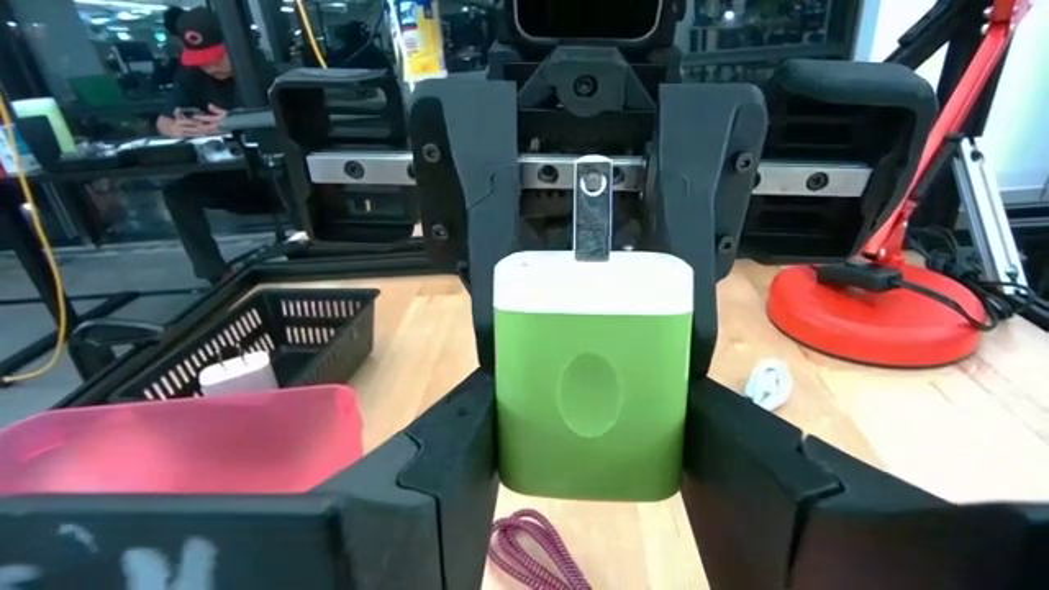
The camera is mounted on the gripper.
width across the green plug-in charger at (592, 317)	3.1 centimeters.
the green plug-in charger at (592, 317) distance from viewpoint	8.3 centimeters.
